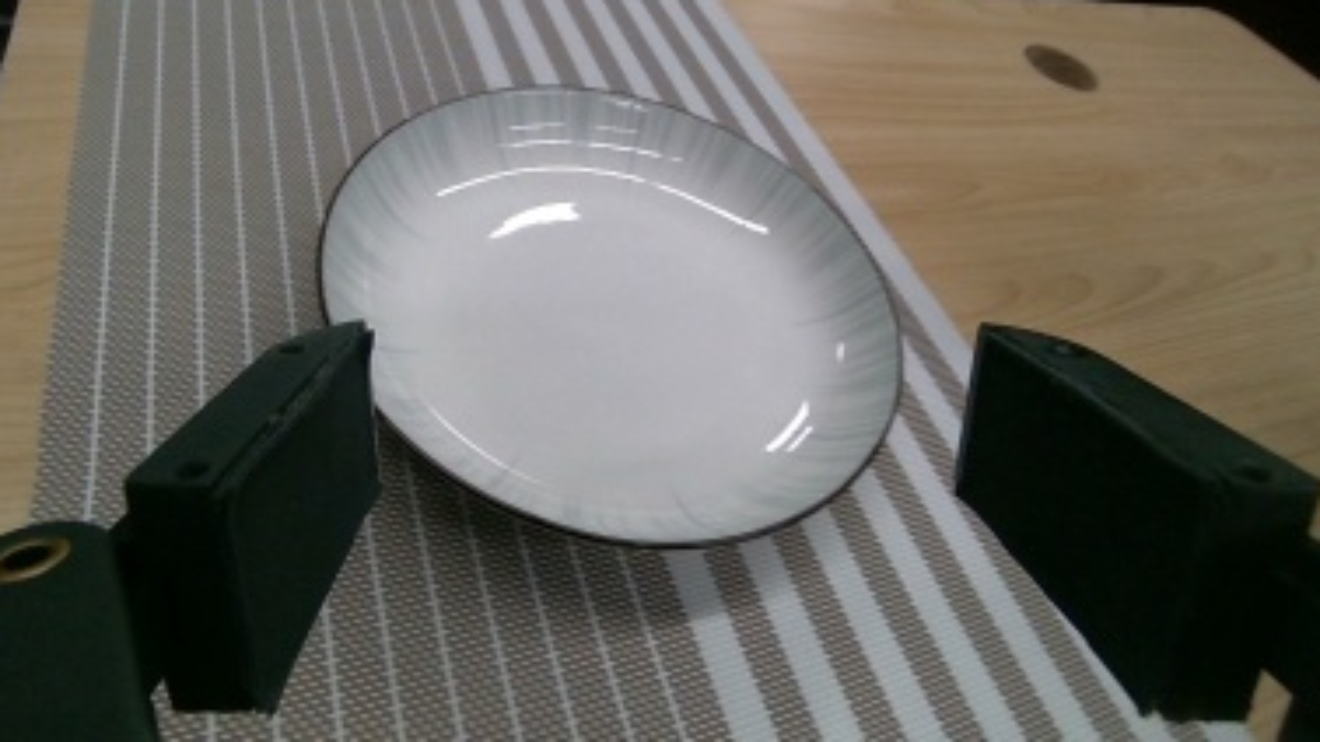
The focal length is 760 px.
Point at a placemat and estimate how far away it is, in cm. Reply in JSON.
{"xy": [856, 628], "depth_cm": 20.8}
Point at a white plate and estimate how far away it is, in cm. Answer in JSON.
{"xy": [614, 288], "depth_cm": 26.7}
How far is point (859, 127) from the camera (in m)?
0.373
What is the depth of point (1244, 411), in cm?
30.5
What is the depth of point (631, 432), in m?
0.231
